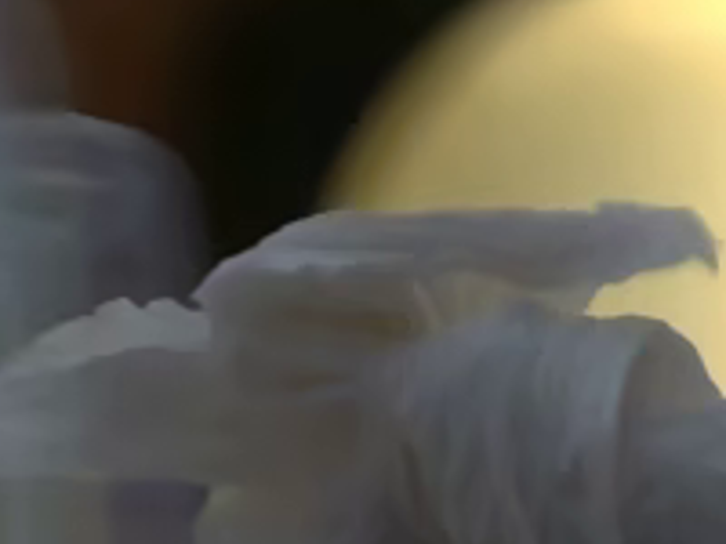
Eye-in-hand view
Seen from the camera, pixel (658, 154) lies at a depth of 24.2 centimeters.
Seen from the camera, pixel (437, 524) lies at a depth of 7.9 centimeters.
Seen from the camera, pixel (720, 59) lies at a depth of 24.2 centimeters.
